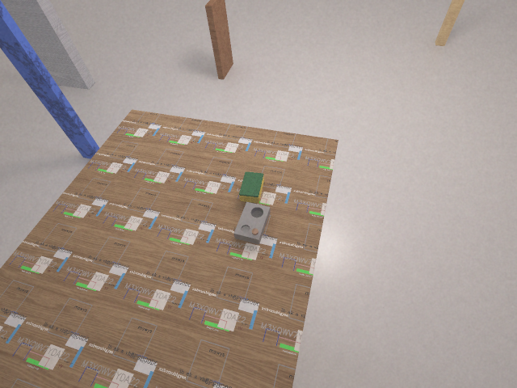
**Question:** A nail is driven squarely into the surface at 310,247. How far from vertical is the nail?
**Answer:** 0°

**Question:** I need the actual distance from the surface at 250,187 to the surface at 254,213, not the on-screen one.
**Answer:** 81 mm

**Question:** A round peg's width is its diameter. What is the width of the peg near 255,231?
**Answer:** 18 mm

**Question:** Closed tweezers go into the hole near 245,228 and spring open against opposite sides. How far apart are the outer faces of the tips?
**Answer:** 24 mm

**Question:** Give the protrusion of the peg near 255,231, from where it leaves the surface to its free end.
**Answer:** 6 mm

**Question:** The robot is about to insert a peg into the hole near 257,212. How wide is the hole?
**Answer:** 36 mm

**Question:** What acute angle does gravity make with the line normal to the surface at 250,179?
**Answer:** 0°

